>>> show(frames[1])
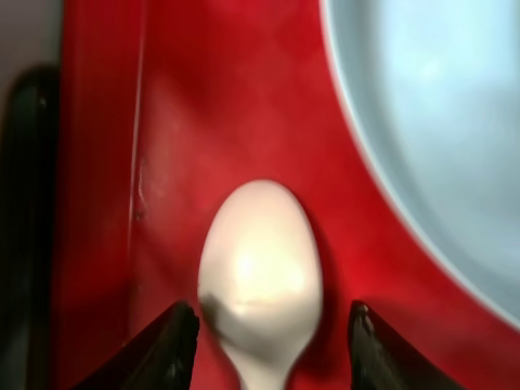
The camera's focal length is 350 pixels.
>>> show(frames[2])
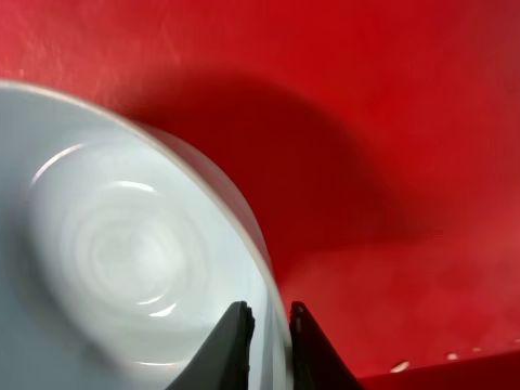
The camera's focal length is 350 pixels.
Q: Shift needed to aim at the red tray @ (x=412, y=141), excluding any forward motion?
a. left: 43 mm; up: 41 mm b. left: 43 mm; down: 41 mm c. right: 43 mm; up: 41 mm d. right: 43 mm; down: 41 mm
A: c
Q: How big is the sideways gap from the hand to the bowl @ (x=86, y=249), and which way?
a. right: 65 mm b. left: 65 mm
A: b
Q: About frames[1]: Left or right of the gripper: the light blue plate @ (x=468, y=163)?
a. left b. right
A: b
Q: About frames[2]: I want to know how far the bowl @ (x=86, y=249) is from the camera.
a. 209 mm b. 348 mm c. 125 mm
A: c
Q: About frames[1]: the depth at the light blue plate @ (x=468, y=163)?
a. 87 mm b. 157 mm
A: a
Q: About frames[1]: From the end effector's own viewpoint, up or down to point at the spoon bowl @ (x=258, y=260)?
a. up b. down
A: a
